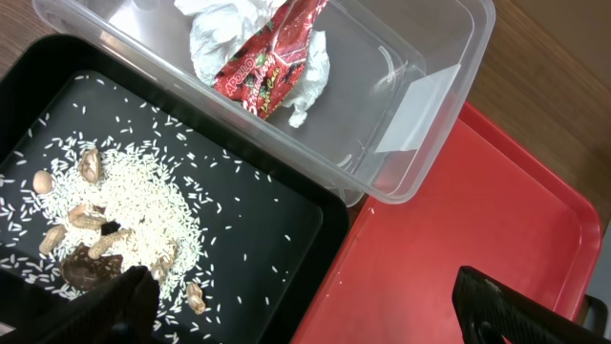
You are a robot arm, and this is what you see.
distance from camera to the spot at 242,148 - 264 mm
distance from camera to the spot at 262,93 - 259 mm
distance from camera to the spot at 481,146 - 355 mm
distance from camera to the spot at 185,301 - 261 mm
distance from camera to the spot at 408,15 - 294 mm
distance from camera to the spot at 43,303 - 231 mm
